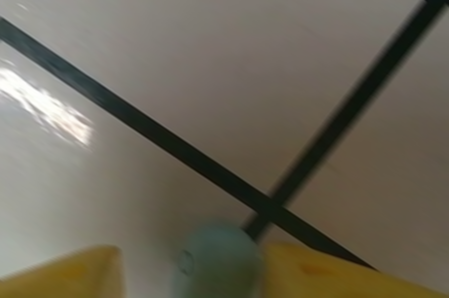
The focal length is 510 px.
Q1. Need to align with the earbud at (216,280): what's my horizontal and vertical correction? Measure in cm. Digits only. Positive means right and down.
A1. (+0.5, +0.4)

